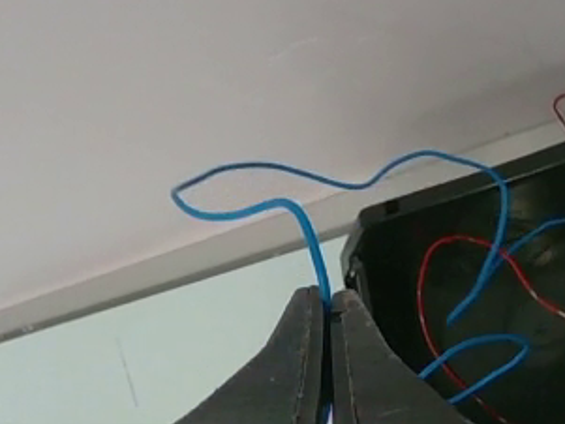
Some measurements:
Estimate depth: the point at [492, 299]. The estimated depth of the point at [492, 299] from the camera is 36.6 centimeters.
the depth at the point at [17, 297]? The point at [17, 297] appears at a camera distance of 59.1 centimeters.
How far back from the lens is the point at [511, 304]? The picture puts the point at [511, 304] at a depth of 36.0 centimeters.
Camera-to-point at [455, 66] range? The point at [455, 66] is at a depth of 34.2 centimeters.
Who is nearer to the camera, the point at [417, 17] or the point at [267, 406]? Out of the point at [417, 17] and the point at [267, 406], closest to the camera is the point at [267, 406].
